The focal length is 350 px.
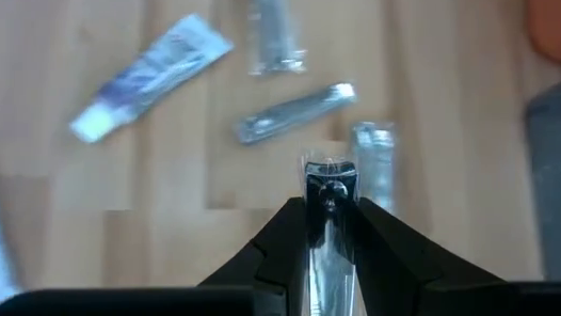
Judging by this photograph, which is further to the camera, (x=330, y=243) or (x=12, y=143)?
(x=12, y=143)

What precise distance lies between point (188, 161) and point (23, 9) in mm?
136

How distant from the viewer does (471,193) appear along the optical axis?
23.5 cm

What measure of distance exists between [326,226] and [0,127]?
20.9cm

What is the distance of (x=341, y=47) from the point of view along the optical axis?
240 mm

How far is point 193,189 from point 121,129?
0.057m

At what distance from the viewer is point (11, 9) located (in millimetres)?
221

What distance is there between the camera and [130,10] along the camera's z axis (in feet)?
0.749

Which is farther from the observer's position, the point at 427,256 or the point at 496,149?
the point at 496,149

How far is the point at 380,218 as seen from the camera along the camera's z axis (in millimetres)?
87

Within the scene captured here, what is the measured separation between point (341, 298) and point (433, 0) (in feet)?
0.783

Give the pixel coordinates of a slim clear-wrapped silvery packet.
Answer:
(329, 173)

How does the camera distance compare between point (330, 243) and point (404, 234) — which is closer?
point (404, 234)

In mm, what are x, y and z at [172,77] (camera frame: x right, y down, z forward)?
(-65, -48, 213)

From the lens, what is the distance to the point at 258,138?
0.223 m

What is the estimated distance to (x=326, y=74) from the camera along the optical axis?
0.237 metres

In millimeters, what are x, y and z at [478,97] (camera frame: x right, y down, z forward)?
(146, -44, 246)

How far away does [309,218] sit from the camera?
0.101 meters
